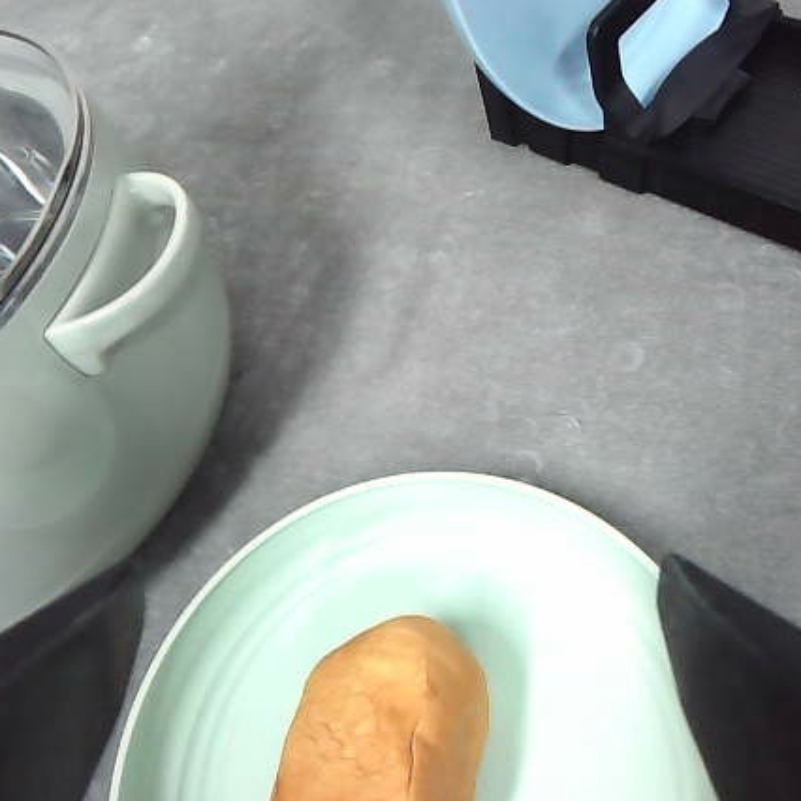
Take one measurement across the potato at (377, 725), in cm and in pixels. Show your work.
Physical span ≈ 6.1 cm
Edges: (290, 725), (487, 725)
Span in the image = 487 - 290 = 197 px
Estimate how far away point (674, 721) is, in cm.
26.6
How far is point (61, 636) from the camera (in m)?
0.099
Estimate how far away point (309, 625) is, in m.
0.317
